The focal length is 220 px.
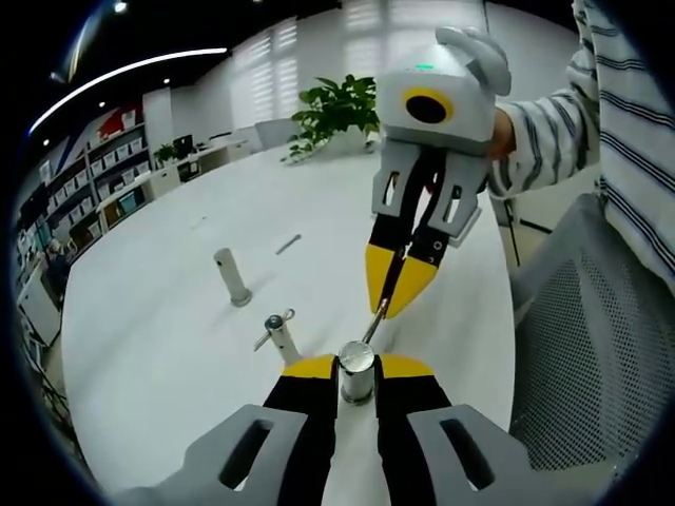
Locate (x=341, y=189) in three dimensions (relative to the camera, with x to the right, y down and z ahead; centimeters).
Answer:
(-2.6, -16.0, 50.3)

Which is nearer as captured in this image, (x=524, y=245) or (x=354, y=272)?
(x=354, y=272)

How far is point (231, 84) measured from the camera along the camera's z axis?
2.592m

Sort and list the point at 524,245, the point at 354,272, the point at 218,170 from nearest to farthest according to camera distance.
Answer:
the point at 354,272, the point at 218,170, the point at 524,245

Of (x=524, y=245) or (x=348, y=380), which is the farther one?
(x=524, y=245)

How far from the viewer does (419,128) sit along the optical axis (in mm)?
119

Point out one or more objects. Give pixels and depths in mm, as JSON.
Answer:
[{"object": "loose cotter pin", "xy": [287, 246], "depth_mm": 317}]

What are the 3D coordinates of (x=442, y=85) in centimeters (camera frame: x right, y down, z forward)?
(4.6, -8.8, 8.2)

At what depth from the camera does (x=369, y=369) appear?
114 millimetres

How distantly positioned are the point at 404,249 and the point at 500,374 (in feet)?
0.485

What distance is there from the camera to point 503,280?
0.802ft

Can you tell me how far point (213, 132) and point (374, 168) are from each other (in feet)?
14.738

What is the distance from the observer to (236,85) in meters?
2.581

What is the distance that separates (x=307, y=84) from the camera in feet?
7.354

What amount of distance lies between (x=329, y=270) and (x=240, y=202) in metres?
0.349

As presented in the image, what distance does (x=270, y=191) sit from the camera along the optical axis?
52.6 cm

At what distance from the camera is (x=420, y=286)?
13.7cm

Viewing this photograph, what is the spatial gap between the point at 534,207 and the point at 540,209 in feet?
0.290
